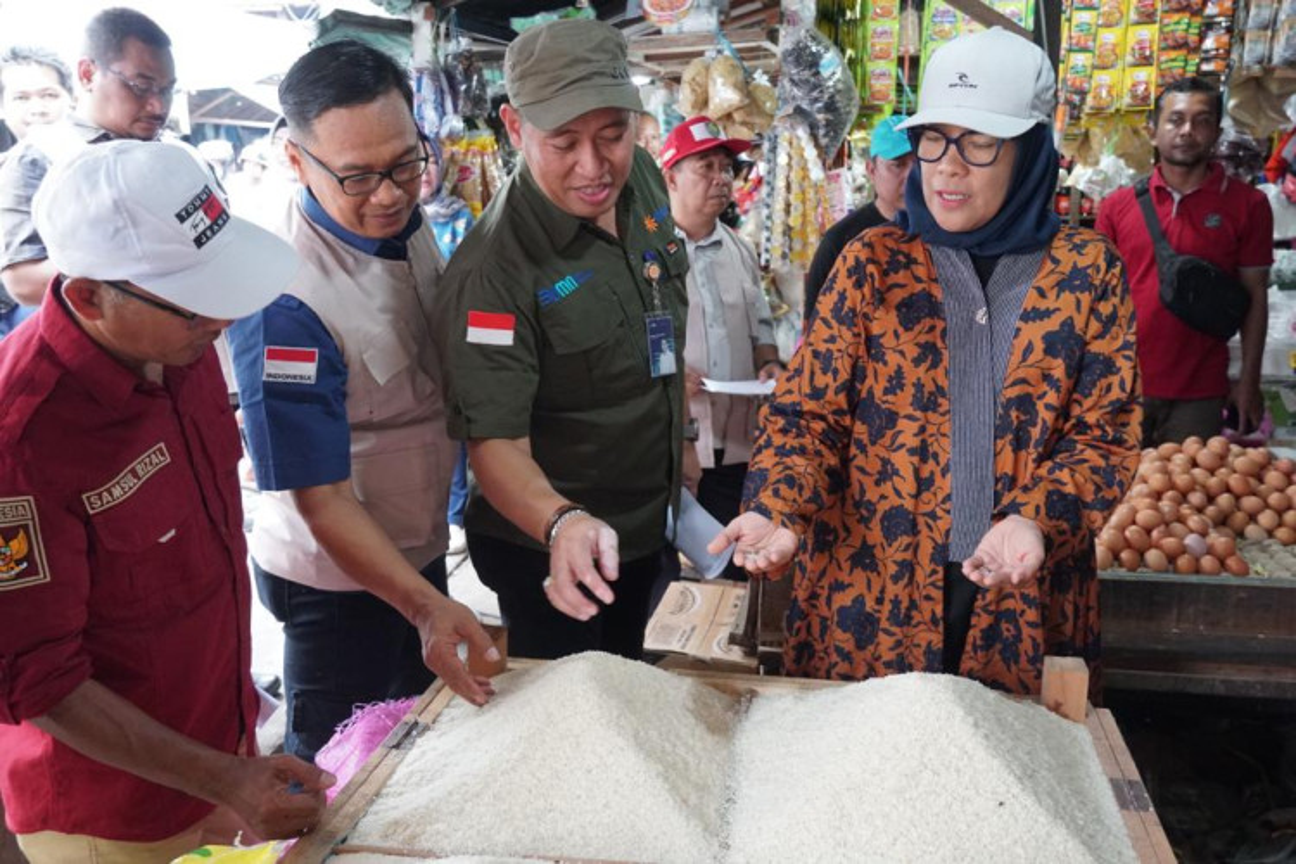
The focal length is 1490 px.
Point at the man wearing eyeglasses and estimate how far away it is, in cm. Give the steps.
Position in the image: (355, 410)
Edge pixels: (344, 42), (349, 716)
Size in pixels = sqrt((349 - 344)^2 + (716 - 42)^2) = 674 px
True size: about 94.6 cm
Depth = focal length * true size / size in pixels = 1490 * 94.6 / 674 = 209.1 cm
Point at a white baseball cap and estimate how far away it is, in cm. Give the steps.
Position in the image: (158, 230)
Edge pixels: (44, 182), (285, 282)
Size in pixels = sqrt((285 - 44)^2 + (282 - 182)^2) = 261 px
True size: about 30.0 cm
Depth = focal length * true size / size in pixels = 1490 * 30.0 / 261 = 171.3 cm
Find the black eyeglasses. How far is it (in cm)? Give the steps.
Position in the image: (375, 177)
Edge pixels: (296, 147), (425, 170)
Size in pixels = sqrt((425 - 296)^2 + (170 - 147)^2) = 131 px
True size: about 18.1 cm
Depth = focal length * true size / size in pixels = 1490 * 18.1 / 131 = 205.9 cm
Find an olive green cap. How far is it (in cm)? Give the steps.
Position in the image: (569, 71)
Edge pixels: (505, 78), (629, 68)
Size in pixels = sqrt((629 - 505)^2 + (78 - 68)^2) = 124 px
True size: about 17.5 cm
Depth = focal length * true size / size in pixels = 1490 * 17.5 / 124 = 210.3 cm
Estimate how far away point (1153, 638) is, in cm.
280.4
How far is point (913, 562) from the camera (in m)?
2.08
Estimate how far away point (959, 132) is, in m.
2.02
